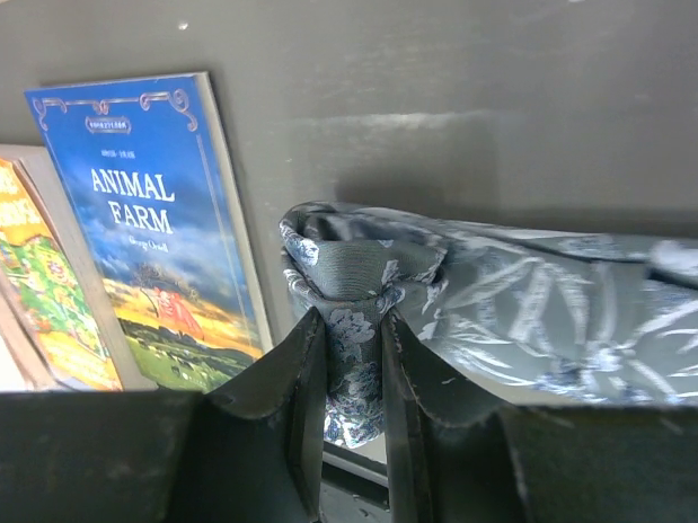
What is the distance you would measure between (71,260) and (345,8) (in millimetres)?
246

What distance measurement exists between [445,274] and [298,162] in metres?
0.075

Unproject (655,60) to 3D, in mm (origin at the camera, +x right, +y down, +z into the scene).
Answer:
(76, -50, 108)

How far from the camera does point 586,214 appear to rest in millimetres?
132

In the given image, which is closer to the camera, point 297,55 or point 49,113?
point 297,55

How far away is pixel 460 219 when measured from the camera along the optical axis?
15.4cm

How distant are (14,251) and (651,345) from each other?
397 mm

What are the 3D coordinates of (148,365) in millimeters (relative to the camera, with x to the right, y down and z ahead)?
(-149, 77, 327)

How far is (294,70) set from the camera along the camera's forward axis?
0.534 ft

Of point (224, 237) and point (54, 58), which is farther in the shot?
point (54, 58)

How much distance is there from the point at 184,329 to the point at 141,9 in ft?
0.566

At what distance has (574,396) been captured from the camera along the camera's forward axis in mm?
155

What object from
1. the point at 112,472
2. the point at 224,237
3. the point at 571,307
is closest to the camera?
the point at 112,472

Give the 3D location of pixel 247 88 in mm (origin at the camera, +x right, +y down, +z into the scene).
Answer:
(-41, -70, 177)

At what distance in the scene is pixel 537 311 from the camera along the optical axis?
0.144 metres

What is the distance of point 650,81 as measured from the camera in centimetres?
11.0

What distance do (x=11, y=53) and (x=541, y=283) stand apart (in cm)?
30.7

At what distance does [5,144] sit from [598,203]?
1.205 feet

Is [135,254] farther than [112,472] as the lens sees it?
Yes

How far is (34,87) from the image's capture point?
256 millimetres

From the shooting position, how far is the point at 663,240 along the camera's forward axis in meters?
0.120

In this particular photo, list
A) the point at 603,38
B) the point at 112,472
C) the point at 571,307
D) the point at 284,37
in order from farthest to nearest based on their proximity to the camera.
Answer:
the point at 284,37 → the point at 571,307 → the point at 603,38 → the point at 112,472

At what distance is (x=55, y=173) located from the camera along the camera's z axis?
10.59 inches
